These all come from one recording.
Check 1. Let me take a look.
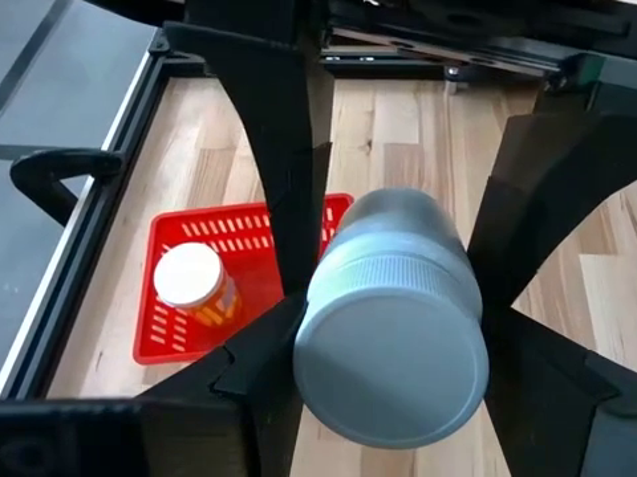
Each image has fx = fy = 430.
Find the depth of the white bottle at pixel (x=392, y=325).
2.8in

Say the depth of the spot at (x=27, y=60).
77.8in

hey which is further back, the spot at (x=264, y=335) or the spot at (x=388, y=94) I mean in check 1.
The spot at (x=388, y=94)

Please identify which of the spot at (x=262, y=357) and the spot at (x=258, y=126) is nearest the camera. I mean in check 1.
The spot at (x=262, y=357)

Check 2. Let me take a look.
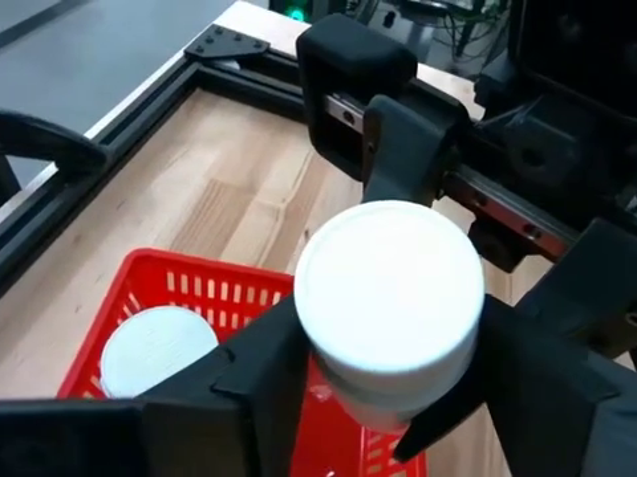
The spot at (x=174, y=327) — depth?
7.4in

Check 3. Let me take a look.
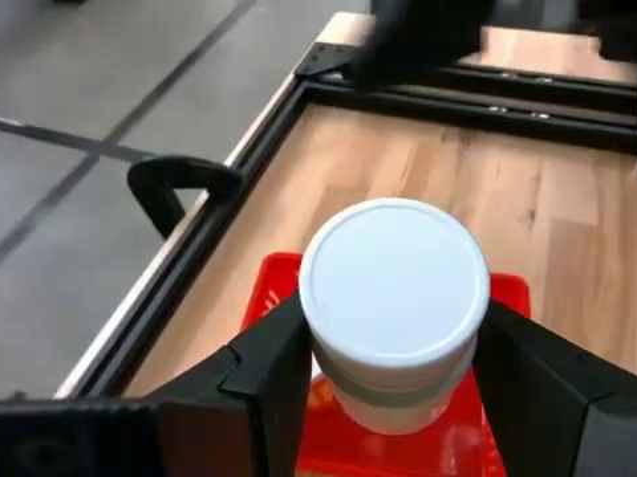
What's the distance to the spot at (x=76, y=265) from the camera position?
58.6in

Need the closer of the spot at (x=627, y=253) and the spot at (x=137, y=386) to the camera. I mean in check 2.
The spot at (x=627, y=253)

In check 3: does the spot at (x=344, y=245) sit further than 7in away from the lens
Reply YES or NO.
NO

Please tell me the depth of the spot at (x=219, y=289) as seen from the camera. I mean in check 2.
9.1in

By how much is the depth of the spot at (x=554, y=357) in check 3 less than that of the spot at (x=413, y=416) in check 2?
1.2in

